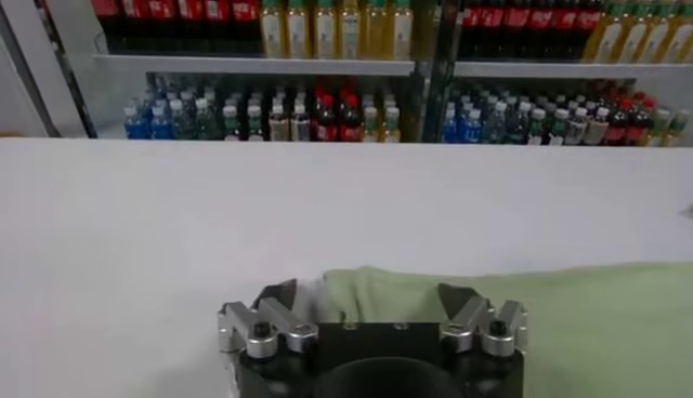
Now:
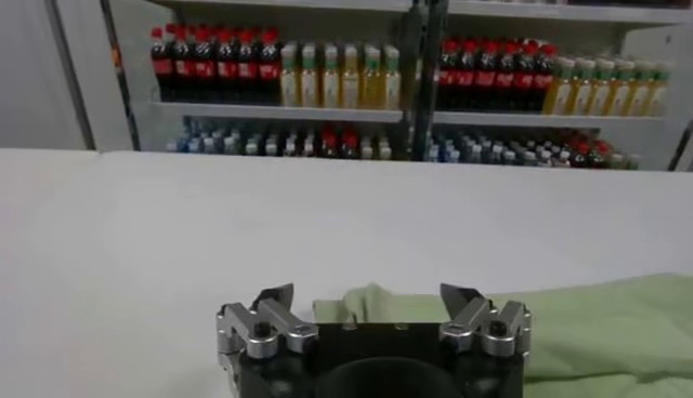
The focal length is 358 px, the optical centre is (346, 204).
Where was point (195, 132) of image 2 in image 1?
[161, 91]
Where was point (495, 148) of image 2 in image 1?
[522, 106]
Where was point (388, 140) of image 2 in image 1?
[395, 97]
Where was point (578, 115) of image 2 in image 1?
[625, 62]
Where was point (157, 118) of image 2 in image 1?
[108, 75]
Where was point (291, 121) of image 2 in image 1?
[277, 76]
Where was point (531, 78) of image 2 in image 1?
[573, 16]
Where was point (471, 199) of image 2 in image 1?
[581, 216]
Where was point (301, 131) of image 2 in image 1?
[290, 88]
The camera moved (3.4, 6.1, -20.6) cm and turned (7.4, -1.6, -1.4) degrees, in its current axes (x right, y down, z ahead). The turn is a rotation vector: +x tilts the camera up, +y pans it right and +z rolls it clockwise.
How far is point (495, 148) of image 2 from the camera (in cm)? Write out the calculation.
Same point in image 1: (522, 106)
Lens distortion: small
With the camera's turn undone = (522, 106) rotated by (-7.4, 1.6, 1.4) degrees = (532, 158)
Disparity in x = 532 - 495 = 37 px
Pixels from centre = 532 - 346 = 186 px
Depth = (focal length * move right - pixels from centre * move ahead) / disparity = (358 * 3.4 - 186 * (-20.6)) / 37 = (1217.2 - (-3831.6)) / 37 = 5048.8 / 37 = 136.5 cm
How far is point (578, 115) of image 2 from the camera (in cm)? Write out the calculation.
Same point in image 1: (625, 62)
Lens distortion: small
With the camera's turn undone = (625, 62) rotated by (-7.4, 1.6, 1.4) degrees = (632, 117)
Disparity in x = 632 - 578 = 54 px
Pixels from centre = 632 - 346 = 286 px
Depth = (focal length * move right - pixels from centre * move ahead) / disparity = (358 * 3.4 - 286 * (-20.6)) / 54 = (1217.2 - (-5891.6)) / 54 = 7108.8 / 54 = 131.6 cm
